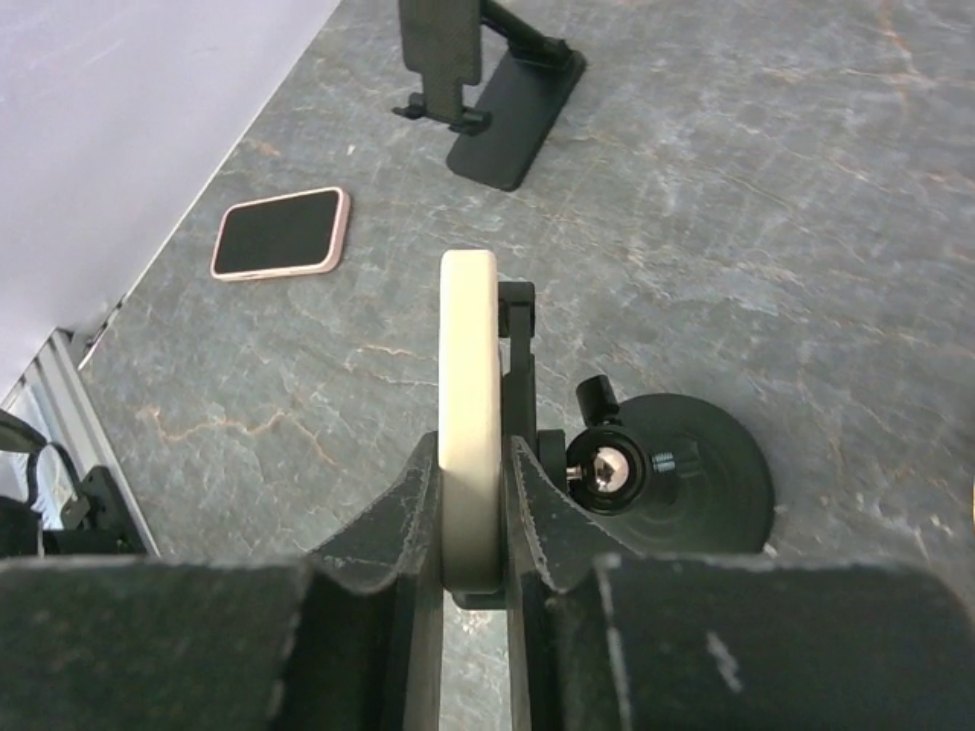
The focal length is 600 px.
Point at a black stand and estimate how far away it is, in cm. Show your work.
Location: (503, 133)
Edges: (404, 48), (549, 128)
Size in the image = sqrt((549 - 404)^2 + (128 - 48)^2) = 166 px
Physical size ≈ 11.5 cm
Depth = focal length * physical size / size in the image = 600 * 11.5 / 166 = 41.6 cm
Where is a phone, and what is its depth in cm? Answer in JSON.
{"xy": [290, 235], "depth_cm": 52.2}
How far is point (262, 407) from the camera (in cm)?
50.2
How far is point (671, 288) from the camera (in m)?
0.365
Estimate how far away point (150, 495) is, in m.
0.543
